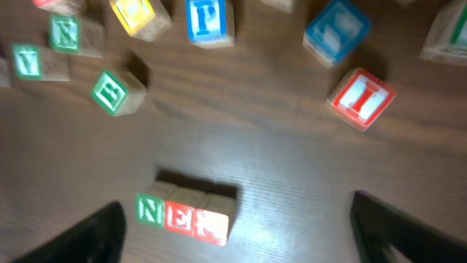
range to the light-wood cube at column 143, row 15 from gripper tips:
6.7 inches.
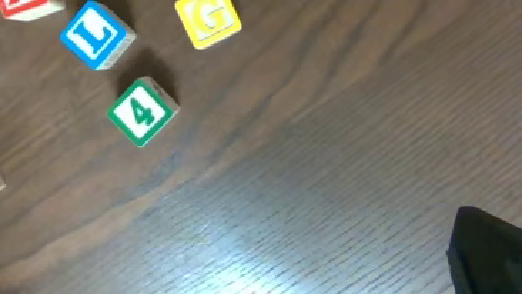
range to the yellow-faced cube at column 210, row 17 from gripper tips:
7.3 inches.
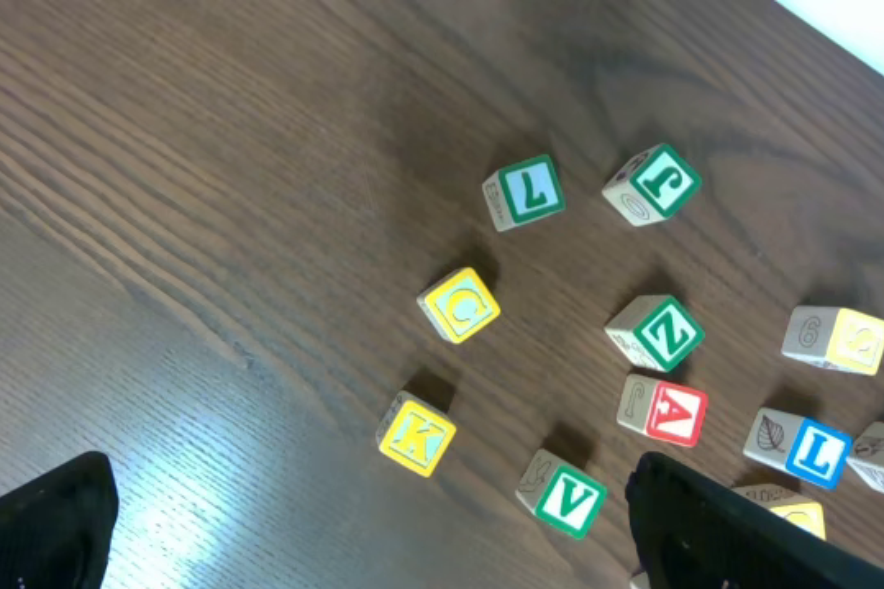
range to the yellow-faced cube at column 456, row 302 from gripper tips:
7.3 inches.
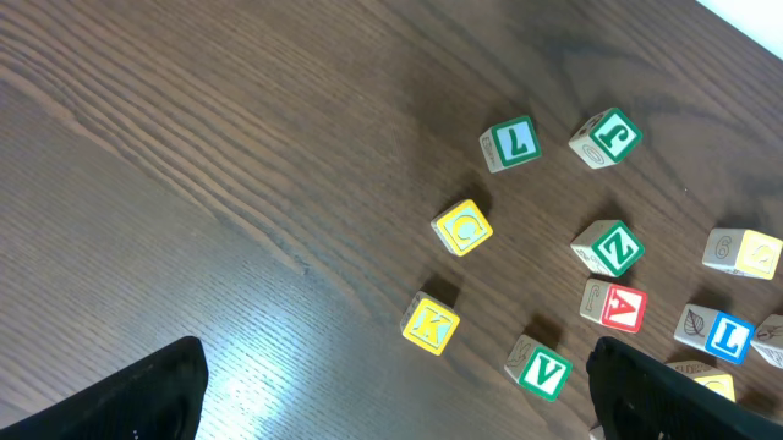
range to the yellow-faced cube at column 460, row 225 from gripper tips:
7.2 inches.
